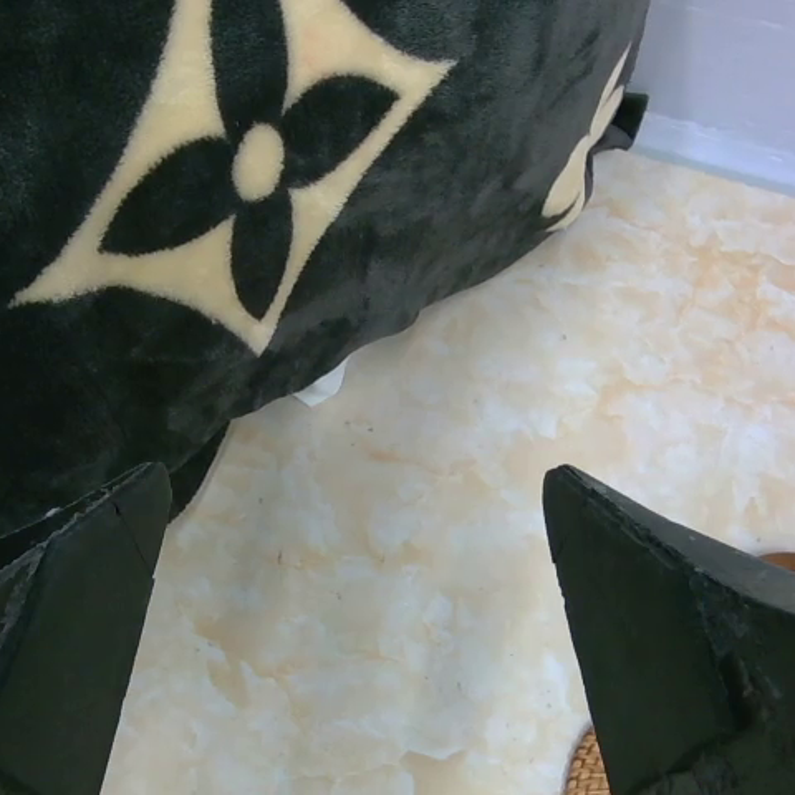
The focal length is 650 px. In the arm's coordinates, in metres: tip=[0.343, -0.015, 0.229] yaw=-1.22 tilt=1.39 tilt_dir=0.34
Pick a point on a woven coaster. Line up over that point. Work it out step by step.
Woven coaster: pixel (585, 769)
Spot straight below the gripper: (347, 641)
Gap right in the image ~ 0.113 m
Gap up in the image ~ -0.057 m
Image right, in the arm's axes = (cos(yaw), sin(yaw)) = (cos(-1.22), sin(-1.22)) = (0.344, -0.939)
Image up, in the arm's axes = (-sin(yaw), cos(yaw)) = (0.939, 0.344)
Move = gap right * image right + gap up * image up = 0.113 * (0.344, -0.939) + (-0.057) * (0.939, 0.344) = (-0.015, -0.126) m
Goal = tip + move = (0.343, -0.015) + (-0.015, -0.126) = (0.328, -0.141) m
Distance to move = sqrt((-0.015)**2 + (-0.126)**2) = 0.127 m
Already lined up (within 0.02 m)? 0.127 >= 0.02, so no
